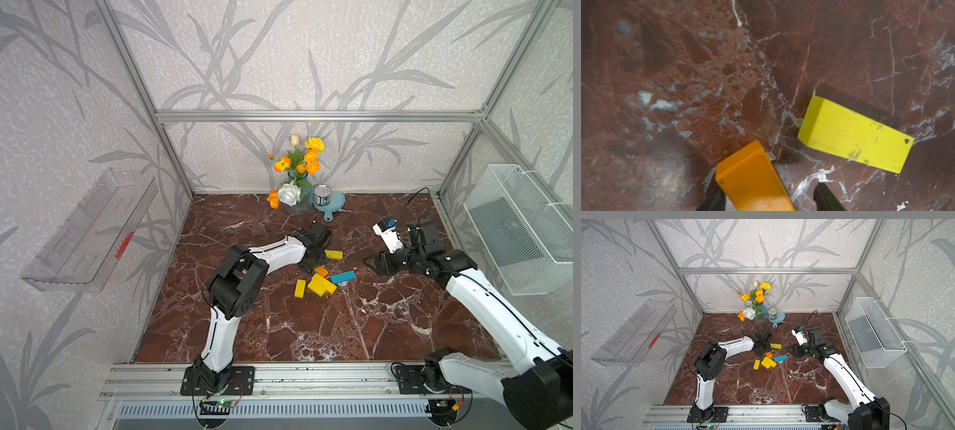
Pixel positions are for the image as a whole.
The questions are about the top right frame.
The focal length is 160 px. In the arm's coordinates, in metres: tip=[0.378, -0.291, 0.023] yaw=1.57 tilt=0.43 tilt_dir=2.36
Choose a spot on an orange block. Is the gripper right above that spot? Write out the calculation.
Orange block: at (761, 196)
Spot straight below the gripper: (770, 191)
Error right in the picture: about -0.008 m
Error up in the picture: about 0.004 m
Picture right, in the arm's axes = (cos(yaw), sin(yaw)) = (cos(1.57), sin(1.57)) = (0.001, 1.000)
Picture up, in the arm's axes = (-sin(yaw), cos(yaw)) = (-1.000, 0.001)
Move = error right * picture right + error up * picture up = -0.008 * (0.001, 1.000) + 0.004 * (-1.000, 0.001) = (-0.004, -0.008) m
Target = tip + move = (0.378, -0.291) + (-0.004, -0.008) = (0.374, -0.299) m
Distance to move = sqrt((-0.004)^2 + (-0.008)^2) = 0.009 m
Lined up (within 0.02 m)? 0.009 < 0.02, so yes
